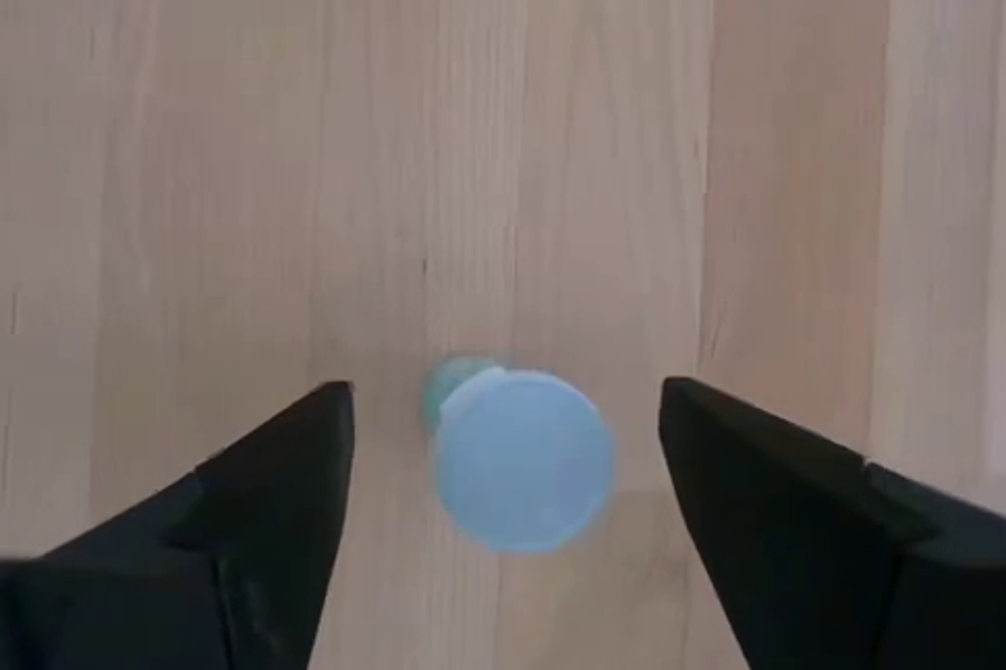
Please work out how wide the small white-capped bottle at column 515, row 455 is. Use centimetres.

2.6

What's the camera depth reading for the small white-capped bottle at column 515, row 455? Use centimetres.

9.8

